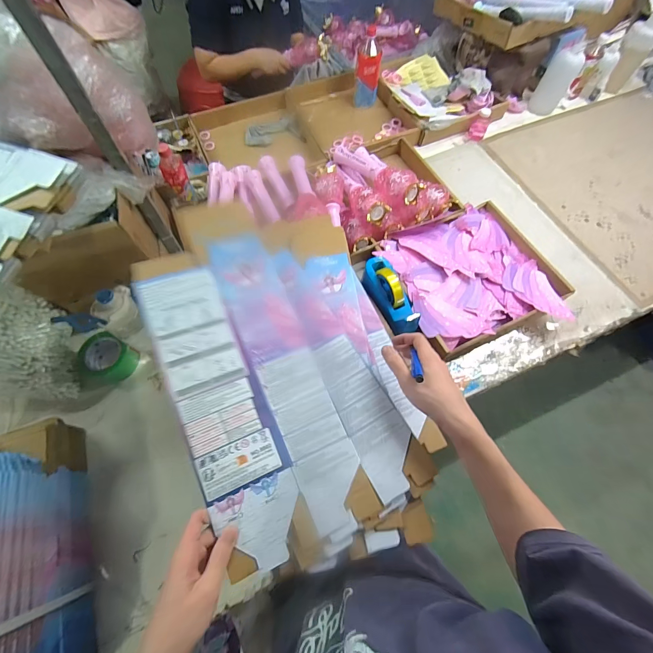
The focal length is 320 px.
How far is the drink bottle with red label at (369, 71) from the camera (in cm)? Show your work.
Opposite edges: (373, 24), (363, 107)
Real span ≈ 29.8 cm
Span in pixels = sqrt((373 - 363)^2 + (107 - 24)^2) = 84 px
Depth = focal length * real span / span in pixels = 320 * 29.8 / 84 = 113.5 cm
